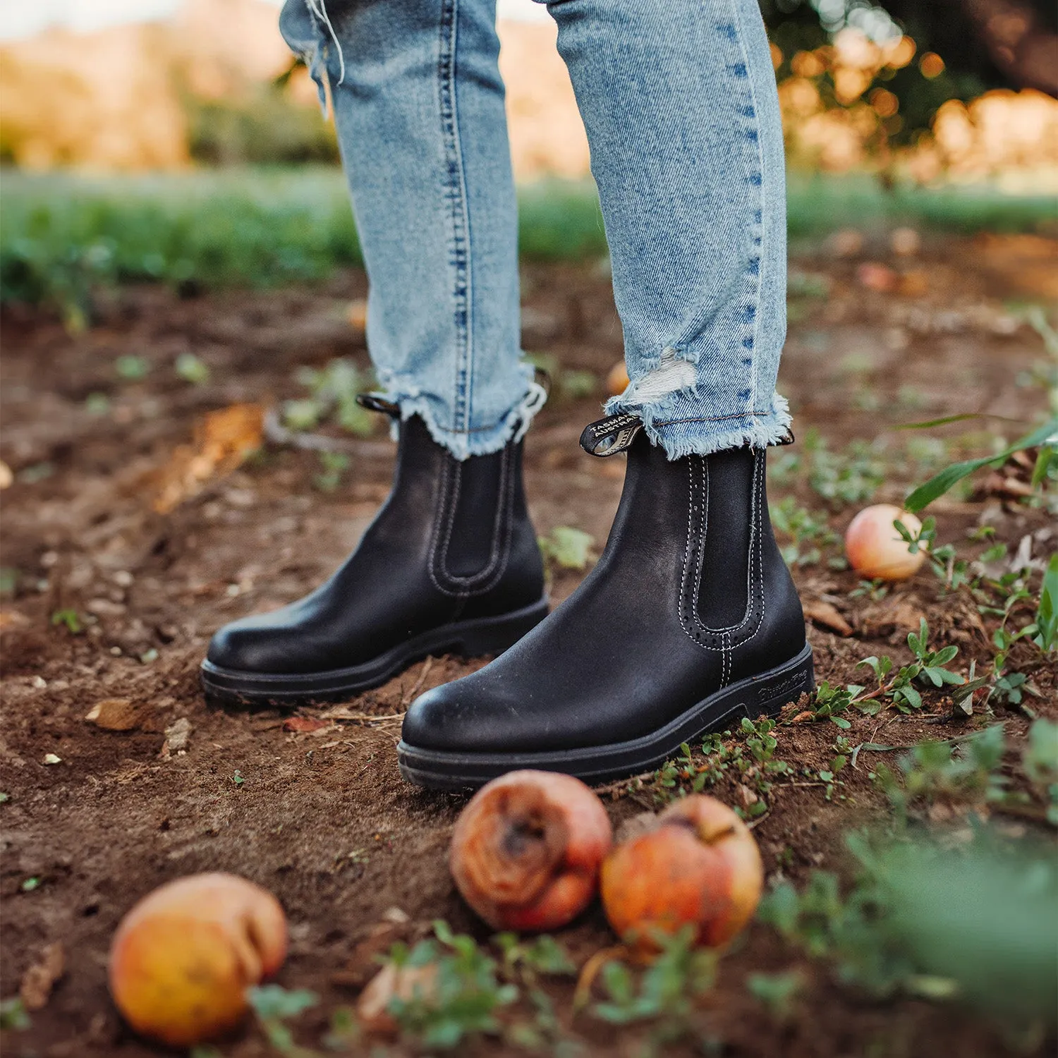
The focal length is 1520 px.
The distance from the camera to the right black boot @ [399, 585] is 105.5 cm.
The fallen apple @ [194, 956] lies at roughly 69.6 cm from the camera.
In the real world, the longest dimension of the rubber outsole @ [619, 752] is about 23.8 cm.
A gripper closing on the fallen apple @ [194, 956] needs an opening of about 7.0 cm.
Taking depth into account, the fallen apple @ [194, 956] and the black leather chelsea boot @ [636, 638] are 32.2 cm apart.
